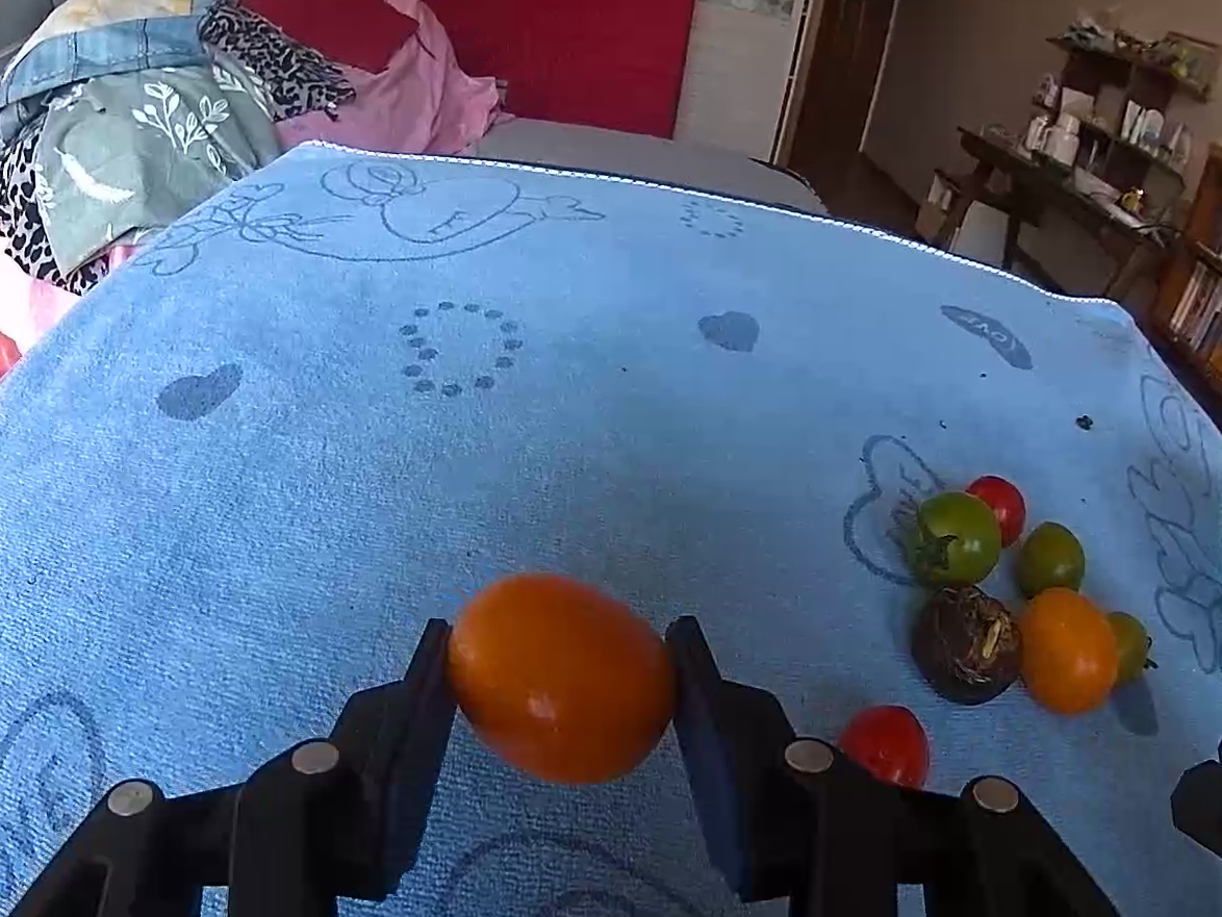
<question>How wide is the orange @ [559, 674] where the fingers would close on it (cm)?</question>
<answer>3.9</answer>
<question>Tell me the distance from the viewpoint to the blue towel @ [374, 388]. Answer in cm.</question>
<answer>23.0</answer>
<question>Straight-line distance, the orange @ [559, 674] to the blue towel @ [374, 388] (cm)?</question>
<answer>16.3</answer>
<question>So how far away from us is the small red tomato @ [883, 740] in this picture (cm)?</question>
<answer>13.1</answer>
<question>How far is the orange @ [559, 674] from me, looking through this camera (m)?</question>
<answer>0.097</answer>
